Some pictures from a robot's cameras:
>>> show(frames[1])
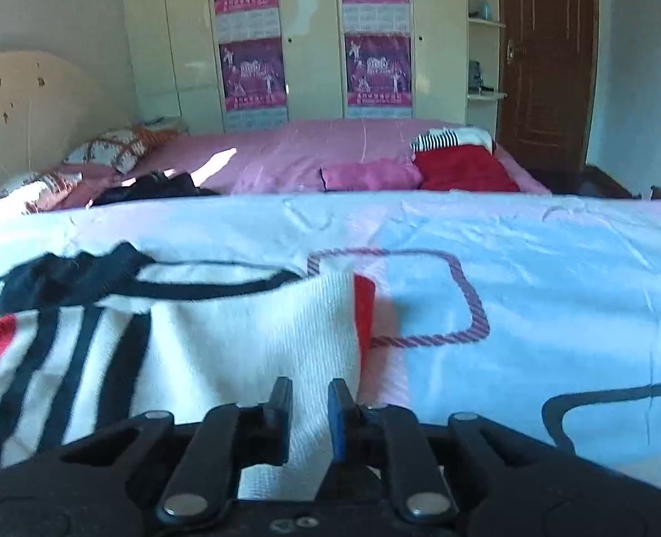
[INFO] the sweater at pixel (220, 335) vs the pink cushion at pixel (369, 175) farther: the pink cushion
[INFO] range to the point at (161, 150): 1868 millimeters
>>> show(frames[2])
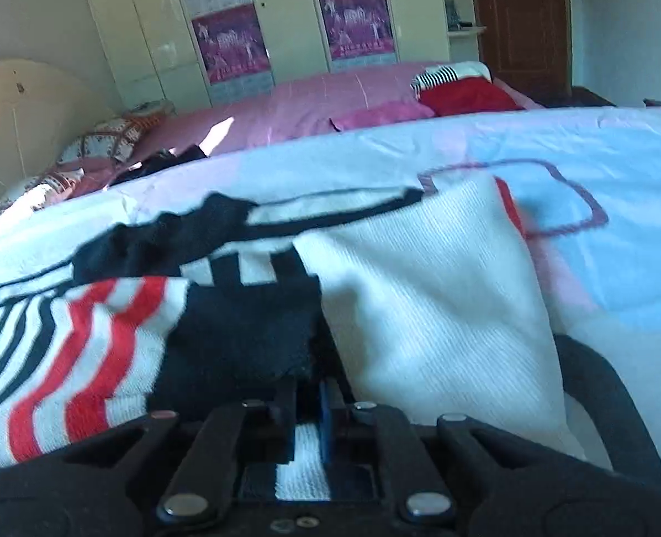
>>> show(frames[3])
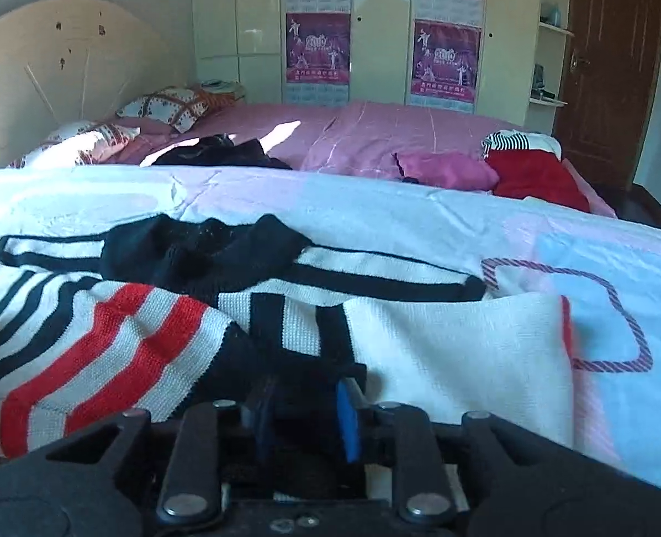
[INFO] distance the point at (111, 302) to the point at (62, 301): 38 millimeters
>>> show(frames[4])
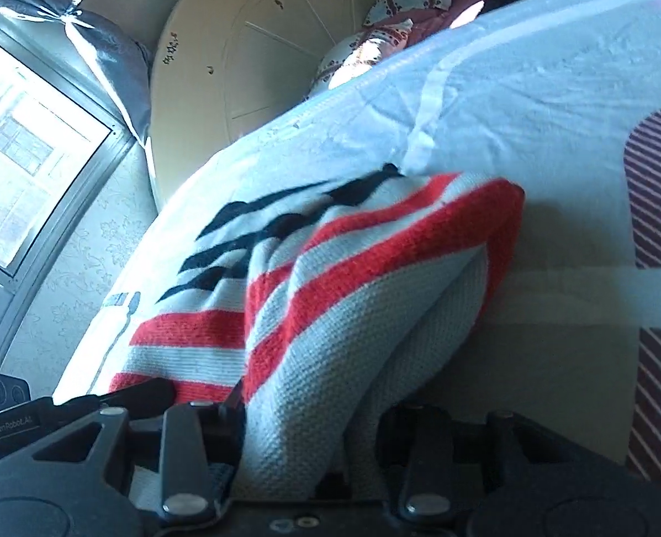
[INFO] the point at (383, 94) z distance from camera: 357 millimeters
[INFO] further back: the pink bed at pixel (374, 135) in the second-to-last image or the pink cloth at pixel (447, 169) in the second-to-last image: the pink bed
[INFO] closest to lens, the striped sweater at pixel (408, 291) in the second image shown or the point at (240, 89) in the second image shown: the striped sweater at pixel (408, 291) in the second image shown
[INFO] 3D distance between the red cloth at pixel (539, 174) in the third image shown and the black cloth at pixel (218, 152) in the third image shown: 891 millimeters
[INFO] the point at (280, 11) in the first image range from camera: 2144 millimeters
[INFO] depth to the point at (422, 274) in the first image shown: 288 millimeters
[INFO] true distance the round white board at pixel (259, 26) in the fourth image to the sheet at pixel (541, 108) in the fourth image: 1391 millimeters
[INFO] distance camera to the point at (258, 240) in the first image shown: 343 millimeters
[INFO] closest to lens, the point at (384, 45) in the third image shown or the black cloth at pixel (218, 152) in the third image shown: the black cloth at pixel (218, 152) in the third image shown
